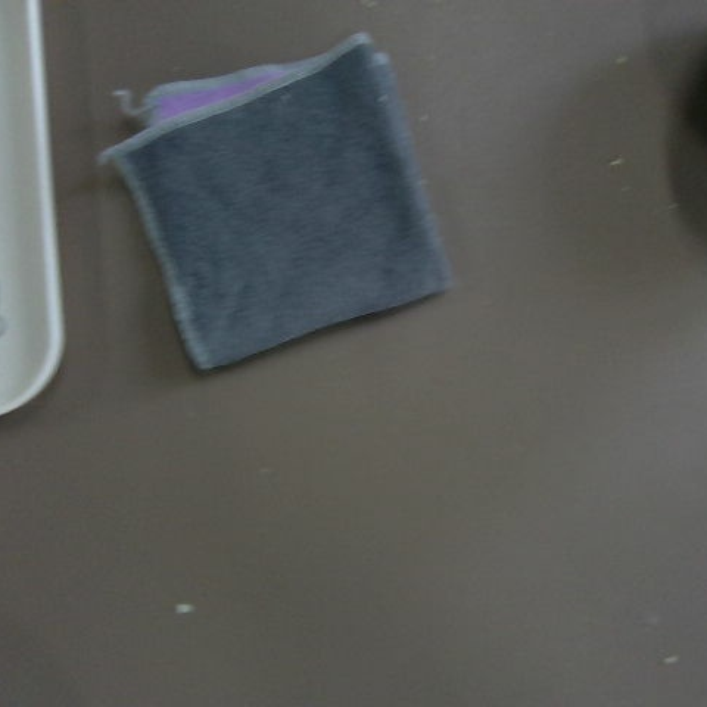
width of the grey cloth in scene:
12.6 centimeters
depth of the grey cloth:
31.4 centimeters
